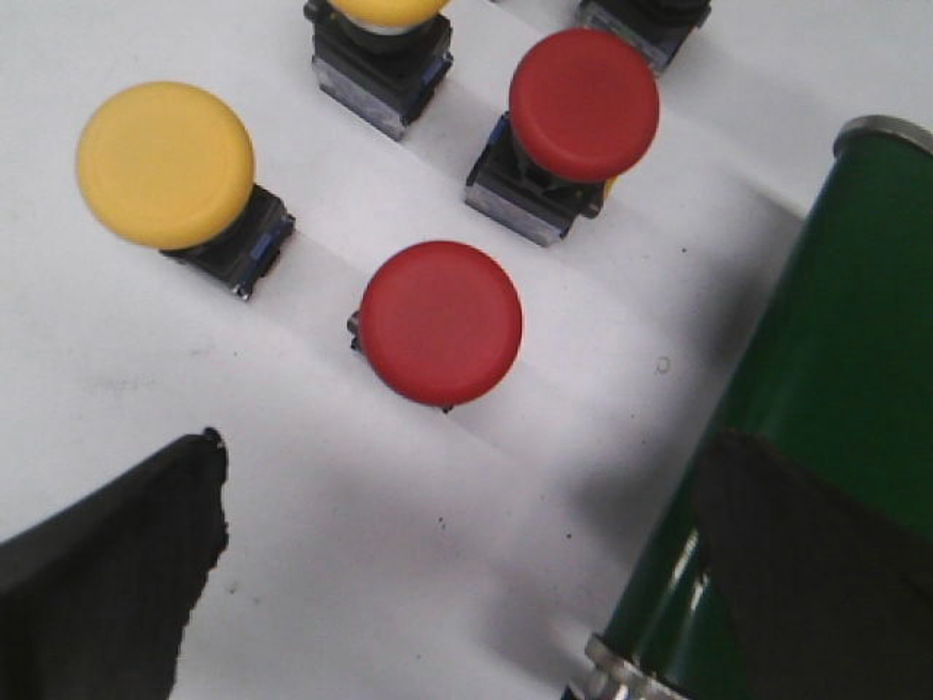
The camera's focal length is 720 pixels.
Question: What horizontal direction, left or right, takes the red button @ [442, 306] to the yellow button @ [166, 166] in this picture?
Answer: left

Question: Is the red button @ [442, 306] narrow enough relative to a 0.07 meters gripper opening? Yes or no?
Answer: Yes

Question: Relative to the photo, should the red button @ [442, 306] be pushed down or up so it arrives at the yellow button @ [166, 166]?
Answer: up

